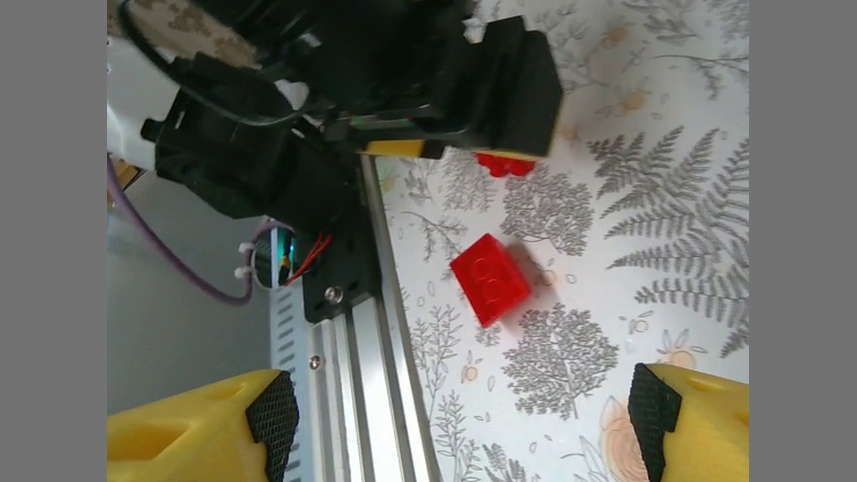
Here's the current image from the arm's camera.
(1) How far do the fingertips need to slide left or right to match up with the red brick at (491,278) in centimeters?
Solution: 1.9 cm right
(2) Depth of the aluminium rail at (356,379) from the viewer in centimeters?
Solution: 31.0 cm
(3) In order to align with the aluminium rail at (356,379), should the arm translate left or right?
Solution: Left
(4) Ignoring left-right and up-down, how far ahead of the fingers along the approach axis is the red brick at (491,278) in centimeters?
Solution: 14.9 cm
